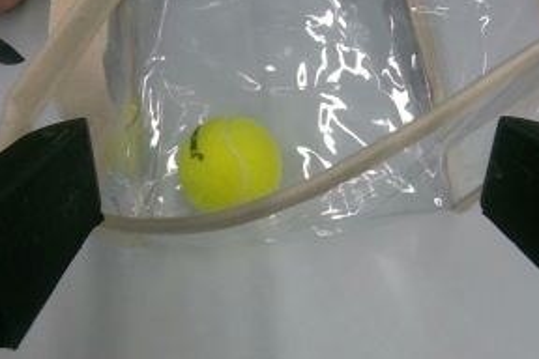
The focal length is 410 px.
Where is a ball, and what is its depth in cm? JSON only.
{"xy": [229, 163], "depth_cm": 25.8}
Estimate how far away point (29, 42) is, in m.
0.332
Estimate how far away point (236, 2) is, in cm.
34.4
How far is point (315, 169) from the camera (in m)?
0.314
